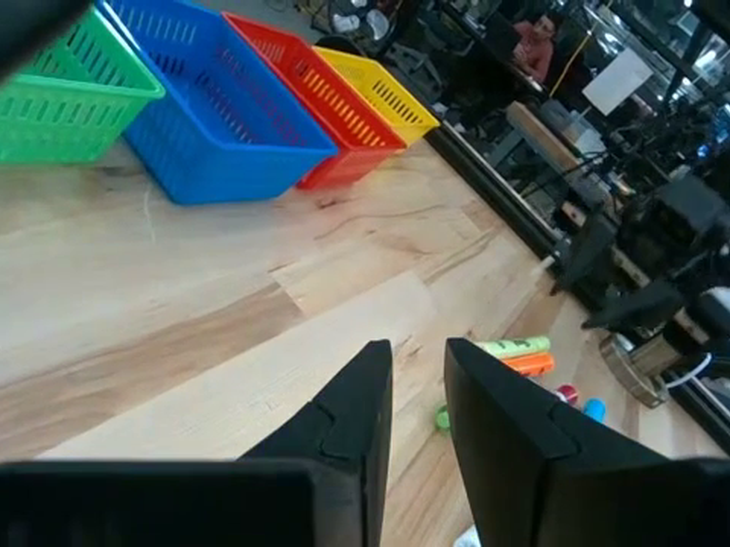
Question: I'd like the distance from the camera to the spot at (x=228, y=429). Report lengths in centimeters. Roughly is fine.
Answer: 21

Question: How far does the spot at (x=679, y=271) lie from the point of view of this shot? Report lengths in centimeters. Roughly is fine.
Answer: 42

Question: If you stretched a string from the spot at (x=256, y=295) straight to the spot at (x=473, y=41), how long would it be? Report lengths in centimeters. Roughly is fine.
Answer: 421

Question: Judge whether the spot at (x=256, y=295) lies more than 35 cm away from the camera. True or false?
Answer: false

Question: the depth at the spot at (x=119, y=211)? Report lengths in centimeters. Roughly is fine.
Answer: 26

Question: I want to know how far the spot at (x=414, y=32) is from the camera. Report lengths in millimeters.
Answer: 4280

